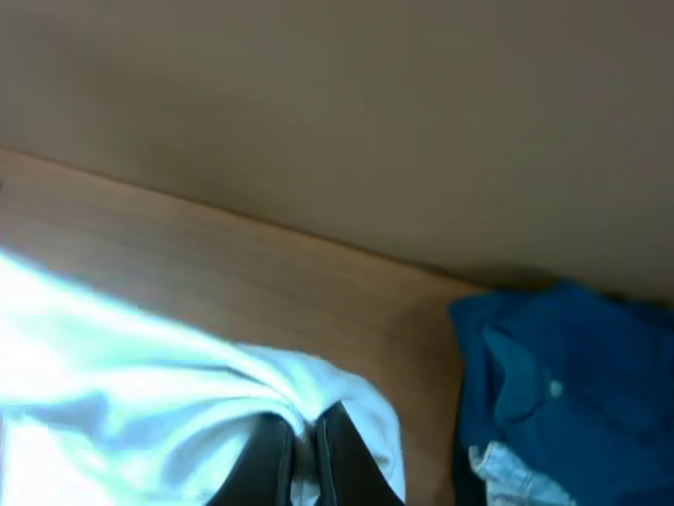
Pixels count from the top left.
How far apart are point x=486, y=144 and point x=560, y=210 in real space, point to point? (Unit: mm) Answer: 103
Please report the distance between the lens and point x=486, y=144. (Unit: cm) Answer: 38.8
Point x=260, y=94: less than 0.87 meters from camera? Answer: yes
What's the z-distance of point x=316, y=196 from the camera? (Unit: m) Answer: 0.534
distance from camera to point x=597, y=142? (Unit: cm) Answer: 35.3
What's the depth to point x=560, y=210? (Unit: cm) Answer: 42.7
